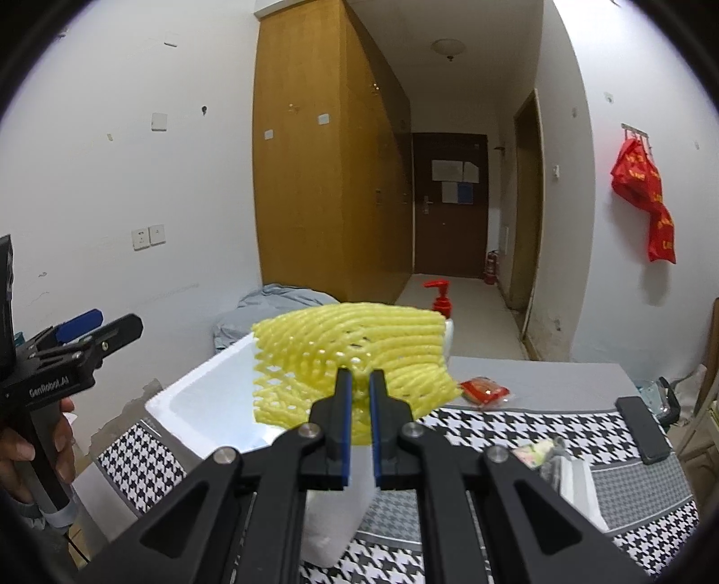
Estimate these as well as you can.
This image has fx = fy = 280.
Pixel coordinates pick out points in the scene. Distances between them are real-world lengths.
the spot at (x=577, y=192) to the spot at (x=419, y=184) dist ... 2.7 meters
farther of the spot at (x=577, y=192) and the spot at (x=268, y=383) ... the spot at (x=577, y=192)
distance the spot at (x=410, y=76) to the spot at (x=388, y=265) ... 2.3 meters
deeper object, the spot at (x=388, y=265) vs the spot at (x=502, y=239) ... the spot at (x=502, y=239)
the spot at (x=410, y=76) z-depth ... 2.3 meters
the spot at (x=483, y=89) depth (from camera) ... 2.3 meters
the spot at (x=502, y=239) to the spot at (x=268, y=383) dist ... 3.5 meters
